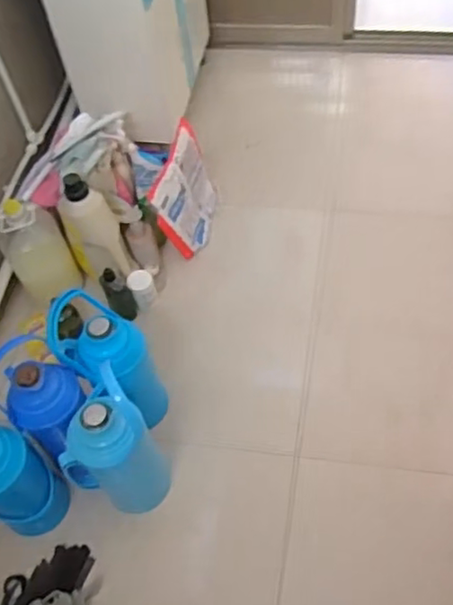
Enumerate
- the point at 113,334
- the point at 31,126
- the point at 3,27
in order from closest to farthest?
1. the point at 113,334
2. the point at 3,27
3. the point at 31,126

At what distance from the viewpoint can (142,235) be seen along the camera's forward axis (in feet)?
5.480

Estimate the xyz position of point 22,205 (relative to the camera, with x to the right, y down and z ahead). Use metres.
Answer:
(-0.494, -0.225, 1.545)

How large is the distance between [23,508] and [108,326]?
1.339ft

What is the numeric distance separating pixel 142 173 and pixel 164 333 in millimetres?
447

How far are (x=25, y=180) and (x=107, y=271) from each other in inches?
14.07

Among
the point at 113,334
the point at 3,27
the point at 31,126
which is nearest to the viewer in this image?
the point at 113,334

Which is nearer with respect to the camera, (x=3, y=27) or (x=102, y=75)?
(x=3, y=27)

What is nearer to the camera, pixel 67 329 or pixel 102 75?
pixel 67 329

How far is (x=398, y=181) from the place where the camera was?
2.521 meters

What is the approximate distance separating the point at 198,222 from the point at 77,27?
1.911 feet

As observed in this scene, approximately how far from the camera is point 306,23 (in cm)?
212.7

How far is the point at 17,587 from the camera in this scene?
1272mm

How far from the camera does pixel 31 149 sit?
1.794 m

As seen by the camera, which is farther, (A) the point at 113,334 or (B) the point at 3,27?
(B) the point at 3,27

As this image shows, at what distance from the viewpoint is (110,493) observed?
139.3 cm

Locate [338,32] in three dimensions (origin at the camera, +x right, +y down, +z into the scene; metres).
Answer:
(0.373, -0.881, 2.146)

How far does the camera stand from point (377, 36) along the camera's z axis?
217.8 cm

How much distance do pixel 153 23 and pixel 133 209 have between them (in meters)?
0.481

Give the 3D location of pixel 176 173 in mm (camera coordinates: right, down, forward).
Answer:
(-129, -325, 1648)

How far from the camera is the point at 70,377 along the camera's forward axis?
4.226 feet

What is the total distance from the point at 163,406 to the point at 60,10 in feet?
3.427

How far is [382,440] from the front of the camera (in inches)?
56.12
